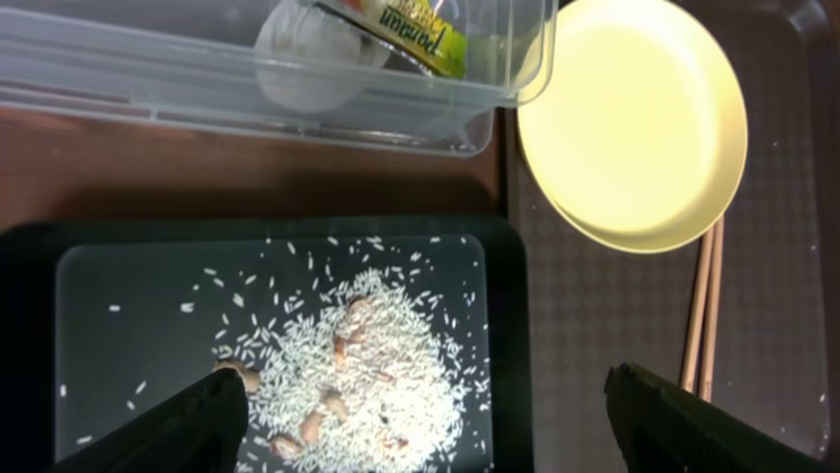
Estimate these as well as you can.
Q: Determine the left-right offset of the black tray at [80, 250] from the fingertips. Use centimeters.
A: It comes to 19 cm left.
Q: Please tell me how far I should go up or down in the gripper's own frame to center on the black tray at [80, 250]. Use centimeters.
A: It's 4 cm down in the gripper's frame.
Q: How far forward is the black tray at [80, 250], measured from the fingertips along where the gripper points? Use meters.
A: Estimated 0.13 m.
